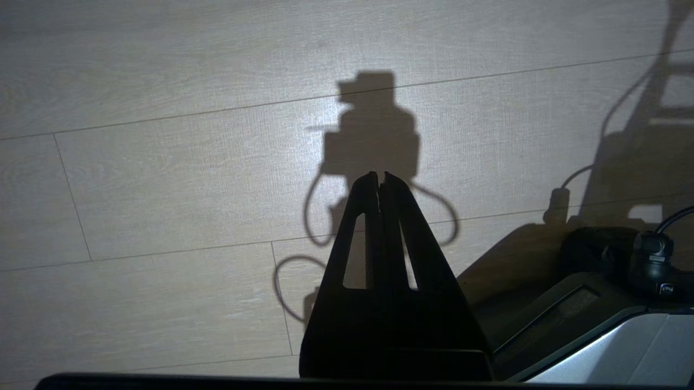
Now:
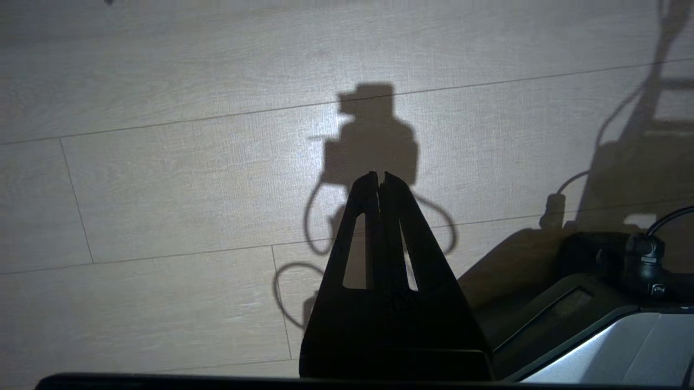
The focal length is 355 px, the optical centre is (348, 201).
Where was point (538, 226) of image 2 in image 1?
[541, 221]
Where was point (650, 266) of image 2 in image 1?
[659, 265]
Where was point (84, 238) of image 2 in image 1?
[82, 235]
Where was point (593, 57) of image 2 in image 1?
[601, 47]
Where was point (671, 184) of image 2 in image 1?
[678, 178]
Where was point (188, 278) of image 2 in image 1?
[187, 274]
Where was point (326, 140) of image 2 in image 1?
[326, 131]
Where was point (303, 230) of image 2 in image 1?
[303, 226]
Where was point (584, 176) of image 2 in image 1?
[588, 171]
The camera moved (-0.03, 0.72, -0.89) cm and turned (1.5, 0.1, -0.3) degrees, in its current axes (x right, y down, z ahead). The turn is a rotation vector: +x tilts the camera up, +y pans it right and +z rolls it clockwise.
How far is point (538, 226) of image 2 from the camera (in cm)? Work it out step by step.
Match in image 1: (541, 221)
Lens distortion: small
Without the rotation = (541, 221) rotated by (-1.5, -0.1, 0.3) degrees = (540, 231)
Parallax in y = 231 − 226 = 5 px, too small to triangulate
Depth ≈ 53.7 cm
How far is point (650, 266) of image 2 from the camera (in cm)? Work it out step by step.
Match in image 1: (659, 265)
Lens distortion: small
Without the rotation = (659, 265) rotated by (-1.5, -0.1, 0.3) degrees = (659, 276)
Parallax in y = 276 − 266 = 10 px
Pixels from centre = 276 − 201 = 75 px
Depth = (focal length × move down − pixels from centre × move ahead) ÷ parallax = (355 × 0.72 − 75 × (-0.89)) ÷ 10 = (255.6 − (-66.75)) ÷ 10 = 322.35 ÷ 10 = 32.2 cm
